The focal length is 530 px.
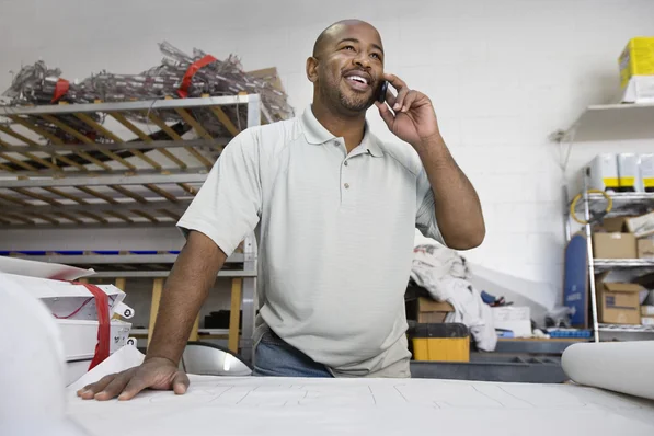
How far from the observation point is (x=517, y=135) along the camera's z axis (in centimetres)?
391

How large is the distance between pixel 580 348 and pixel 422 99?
710 mm

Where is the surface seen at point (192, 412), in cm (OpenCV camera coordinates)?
(-16, 23, 64)

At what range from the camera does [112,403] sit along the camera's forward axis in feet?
2.37

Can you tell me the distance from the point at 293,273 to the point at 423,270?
1746 millimetres

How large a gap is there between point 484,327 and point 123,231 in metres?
2.75

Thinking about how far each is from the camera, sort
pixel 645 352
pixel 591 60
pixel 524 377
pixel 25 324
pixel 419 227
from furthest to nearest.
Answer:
pixel 591 60
pixel 524 377
pixel 419 227
pixel 645 352
pixel 25 324

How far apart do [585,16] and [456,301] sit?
2572mm

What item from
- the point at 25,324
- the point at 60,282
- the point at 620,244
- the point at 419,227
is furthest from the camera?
the point at 620,244

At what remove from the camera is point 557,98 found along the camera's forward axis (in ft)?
12.9

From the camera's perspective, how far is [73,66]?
4.41 meters

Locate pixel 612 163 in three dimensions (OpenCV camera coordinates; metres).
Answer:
(1.83, -0.35, 3.41)

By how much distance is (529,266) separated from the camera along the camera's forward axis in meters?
3.77

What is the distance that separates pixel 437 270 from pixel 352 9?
231 centimetres

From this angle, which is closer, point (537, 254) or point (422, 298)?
point (422, 298)

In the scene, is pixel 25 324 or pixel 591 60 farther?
pixel 591 60

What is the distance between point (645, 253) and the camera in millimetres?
3299

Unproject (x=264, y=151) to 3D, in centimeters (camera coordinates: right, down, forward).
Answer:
(-15, -16, 132)

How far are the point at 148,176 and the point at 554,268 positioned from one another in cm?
278

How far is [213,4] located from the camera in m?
4.33

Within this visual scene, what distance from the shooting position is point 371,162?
137 centimetres

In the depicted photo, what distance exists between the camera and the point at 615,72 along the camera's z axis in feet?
12.8
